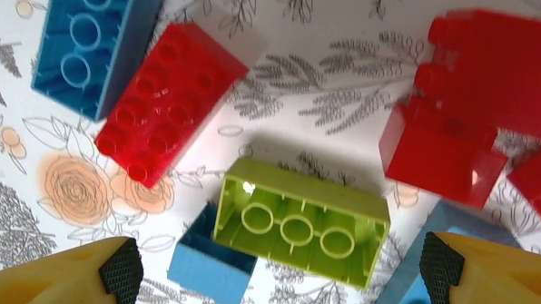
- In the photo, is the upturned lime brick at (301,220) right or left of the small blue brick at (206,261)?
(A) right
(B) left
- A
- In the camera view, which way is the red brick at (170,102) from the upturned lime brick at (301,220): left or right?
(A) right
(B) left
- B
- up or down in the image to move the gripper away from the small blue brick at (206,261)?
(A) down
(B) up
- B
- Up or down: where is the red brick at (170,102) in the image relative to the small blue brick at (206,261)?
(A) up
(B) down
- A
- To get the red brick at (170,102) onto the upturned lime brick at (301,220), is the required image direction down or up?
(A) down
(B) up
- A
